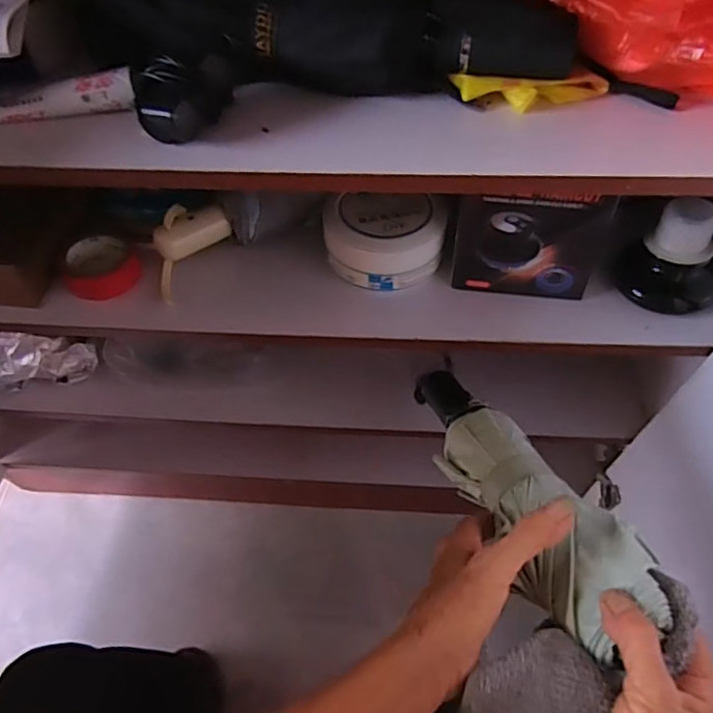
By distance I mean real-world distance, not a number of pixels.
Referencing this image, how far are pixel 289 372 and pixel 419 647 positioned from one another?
0.37 m

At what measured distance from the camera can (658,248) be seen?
1.473 feet

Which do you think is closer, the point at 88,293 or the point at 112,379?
the point at 88,293

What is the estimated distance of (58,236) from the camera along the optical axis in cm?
51.9

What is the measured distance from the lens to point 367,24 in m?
0.34

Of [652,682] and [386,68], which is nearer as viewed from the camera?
[652,682]

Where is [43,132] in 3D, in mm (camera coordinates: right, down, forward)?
(-197, -141, 367)

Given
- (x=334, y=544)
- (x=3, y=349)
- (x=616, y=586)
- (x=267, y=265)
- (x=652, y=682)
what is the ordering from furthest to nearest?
(x=334, y=544) > (x=3, y=349) > (x=267, y=265) > (x=616, y=586) > (x=652, y=682)

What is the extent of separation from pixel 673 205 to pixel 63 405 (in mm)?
631

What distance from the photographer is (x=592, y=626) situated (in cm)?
32.8

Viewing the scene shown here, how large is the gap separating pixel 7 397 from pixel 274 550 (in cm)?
38.9

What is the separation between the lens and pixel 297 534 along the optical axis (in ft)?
2.67

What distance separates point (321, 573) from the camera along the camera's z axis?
2.586 feet

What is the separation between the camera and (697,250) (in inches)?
17.27

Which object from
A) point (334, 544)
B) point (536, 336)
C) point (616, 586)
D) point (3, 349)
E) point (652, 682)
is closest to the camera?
point (652, 682)

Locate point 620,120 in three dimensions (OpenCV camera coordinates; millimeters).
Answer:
(167, -149, 368)

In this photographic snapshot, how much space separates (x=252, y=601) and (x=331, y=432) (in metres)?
0.28

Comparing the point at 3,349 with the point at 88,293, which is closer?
the point at 88,293

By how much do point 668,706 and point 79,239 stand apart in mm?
541

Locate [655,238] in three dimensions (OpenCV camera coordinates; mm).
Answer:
(230, -91, 448)

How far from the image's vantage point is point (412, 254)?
0.47m

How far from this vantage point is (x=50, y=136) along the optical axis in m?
0.36

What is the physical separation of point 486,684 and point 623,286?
32.3 centimetres
